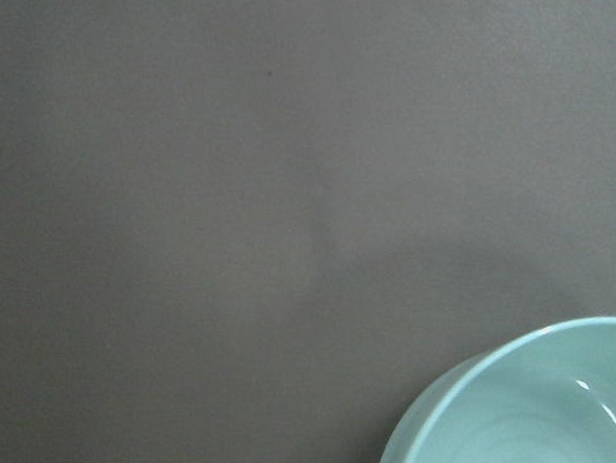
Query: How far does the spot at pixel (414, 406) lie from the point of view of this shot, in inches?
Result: 6.9 inches
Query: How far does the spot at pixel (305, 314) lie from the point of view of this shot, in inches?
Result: 7.0 inches
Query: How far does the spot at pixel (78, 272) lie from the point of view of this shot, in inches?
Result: 6.9 inches
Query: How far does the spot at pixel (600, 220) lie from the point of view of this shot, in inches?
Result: 7.3 inches
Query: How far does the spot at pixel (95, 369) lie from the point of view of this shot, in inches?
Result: 6.8 inches
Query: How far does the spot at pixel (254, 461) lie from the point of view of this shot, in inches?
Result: 6.9 inches
